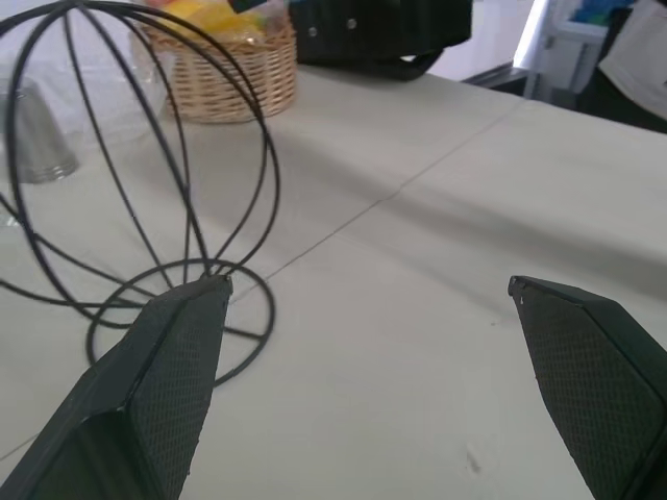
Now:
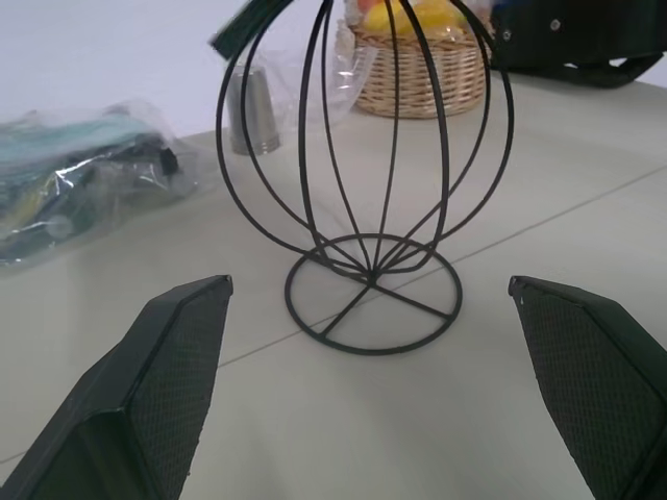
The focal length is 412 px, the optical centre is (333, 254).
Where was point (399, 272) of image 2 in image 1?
hidden
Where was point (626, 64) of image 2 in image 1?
[416, 59]
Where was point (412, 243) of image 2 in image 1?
[224, 263]
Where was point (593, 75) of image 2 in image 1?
[391, 69]
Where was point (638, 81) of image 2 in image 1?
[428, 73]
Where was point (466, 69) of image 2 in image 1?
[271, 71]
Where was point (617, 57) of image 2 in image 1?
[407, 54]
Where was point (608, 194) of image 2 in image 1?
[405, 184]
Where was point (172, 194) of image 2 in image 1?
out of view
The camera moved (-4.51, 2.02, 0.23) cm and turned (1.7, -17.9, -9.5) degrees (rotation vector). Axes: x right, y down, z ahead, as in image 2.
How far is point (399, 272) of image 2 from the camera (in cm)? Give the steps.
In image 1: hidden, so can't triangulate
Estimated depth ≈ 30.9 cm
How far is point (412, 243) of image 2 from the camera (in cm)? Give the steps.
In image 1: (224, 263)
Lens distortion: small
Without the rotation = (224, 263) rotated by (-1.7, 17.9, 9.5) degrees = (354, 268)
Parallax in x = 354 - 412 = -58 px
Pixels from centre = 354 - 333 = 21 px
Depth = (focal length · move right - pixels from centre · move ahead) / parallax = (412 · (-4.51) - 21 · 0.23) / (-58) = (-1858.12 - 4.83) / (-58) = -1862.95 / (-58) = 32.1 cm
